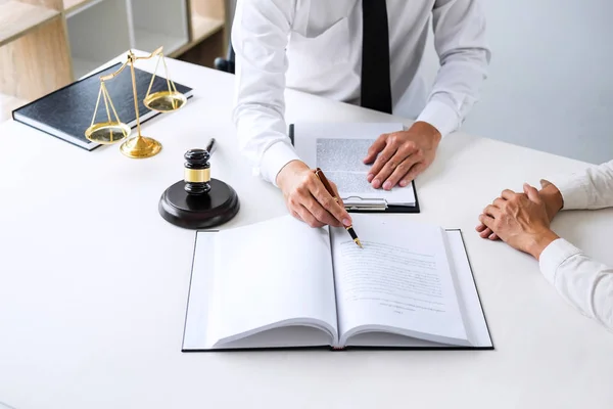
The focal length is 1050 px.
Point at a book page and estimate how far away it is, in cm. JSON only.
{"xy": [395, 280], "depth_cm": 156.0}
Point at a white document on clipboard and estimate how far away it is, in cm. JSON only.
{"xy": [348, 161], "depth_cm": 186.2}
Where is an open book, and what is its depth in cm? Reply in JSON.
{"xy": [332, 287], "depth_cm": 154.1}
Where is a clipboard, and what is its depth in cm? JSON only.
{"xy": [373, 202], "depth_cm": 176.4}
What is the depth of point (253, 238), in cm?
164.3
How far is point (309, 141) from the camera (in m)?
1.913
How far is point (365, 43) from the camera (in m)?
2.043
